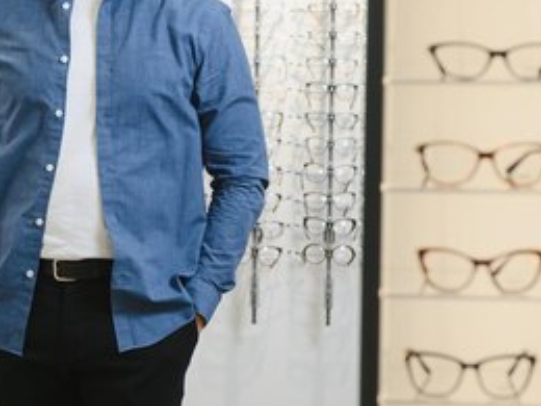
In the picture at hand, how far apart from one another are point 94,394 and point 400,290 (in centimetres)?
74

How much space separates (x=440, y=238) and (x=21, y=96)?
34.2 inches

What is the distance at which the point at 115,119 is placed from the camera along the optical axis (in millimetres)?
3179

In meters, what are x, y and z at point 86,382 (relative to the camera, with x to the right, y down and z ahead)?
(-0.33, 0.32, 3.21)

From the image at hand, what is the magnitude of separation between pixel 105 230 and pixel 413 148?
708 millimetres

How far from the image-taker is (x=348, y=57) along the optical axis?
5488mm

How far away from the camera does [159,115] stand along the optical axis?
321 centimetres

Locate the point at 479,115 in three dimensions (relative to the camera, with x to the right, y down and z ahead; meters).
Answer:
(0.31, -0.13, 2.69)

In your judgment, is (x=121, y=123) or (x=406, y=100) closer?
(x=406, y=100)

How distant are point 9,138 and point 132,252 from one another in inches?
12.2

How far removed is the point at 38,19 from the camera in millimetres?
3213

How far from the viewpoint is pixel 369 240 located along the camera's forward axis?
8.75ft

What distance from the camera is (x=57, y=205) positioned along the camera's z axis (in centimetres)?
316

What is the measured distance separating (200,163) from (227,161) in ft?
0.17

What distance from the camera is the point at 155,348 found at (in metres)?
3.19

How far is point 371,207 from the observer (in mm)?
2656

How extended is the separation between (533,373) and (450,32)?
54cm

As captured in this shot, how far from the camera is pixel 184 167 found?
3281 mm

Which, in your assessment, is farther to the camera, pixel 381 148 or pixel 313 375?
pixel 313 375

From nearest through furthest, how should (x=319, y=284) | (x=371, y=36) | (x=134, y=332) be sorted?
(x=371, y=36) < (x=134, y=332) < (x=319, y=284)

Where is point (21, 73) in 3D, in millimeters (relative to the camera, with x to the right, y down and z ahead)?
(-445, -231, 3179)

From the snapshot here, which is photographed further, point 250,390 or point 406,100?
point 250,390

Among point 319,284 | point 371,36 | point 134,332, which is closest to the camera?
point 371,36
